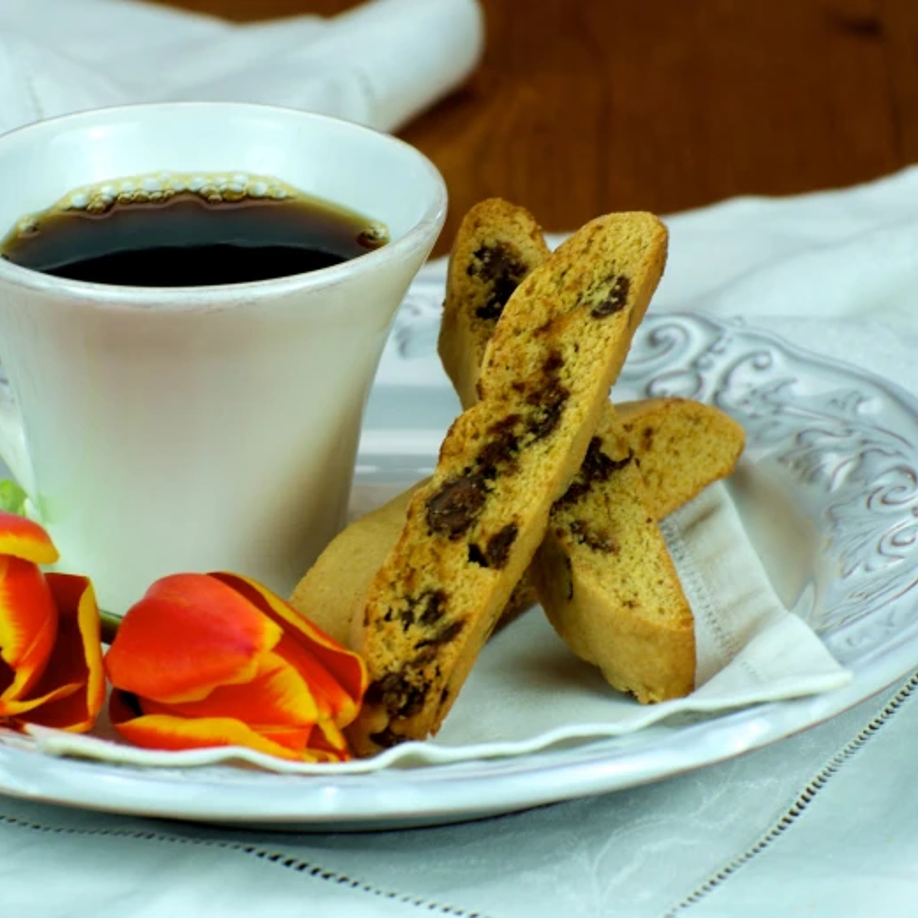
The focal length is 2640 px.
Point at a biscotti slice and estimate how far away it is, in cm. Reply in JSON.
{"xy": [501, 473], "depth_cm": 44.5}
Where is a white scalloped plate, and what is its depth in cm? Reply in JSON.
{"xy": [786, 487], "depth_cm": 51.4}
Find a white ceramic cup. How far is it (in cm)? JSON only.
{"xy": [157, 362], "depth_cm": 45.2}
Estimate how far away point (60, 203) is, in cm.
50.1
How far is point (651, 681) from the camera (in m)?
0.447
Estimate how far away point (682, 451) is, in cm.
51.1
